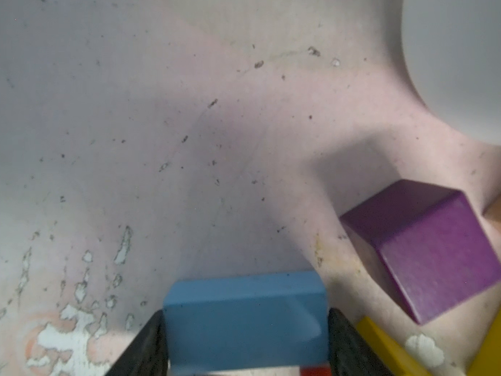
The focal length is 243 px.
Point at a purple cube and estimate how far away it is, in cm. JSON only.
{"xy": [426, 246], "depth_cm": 7.1}
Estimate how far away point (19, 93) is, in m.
0.10
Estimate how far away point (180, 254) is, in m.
0.10
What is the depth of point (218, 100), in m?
0.10
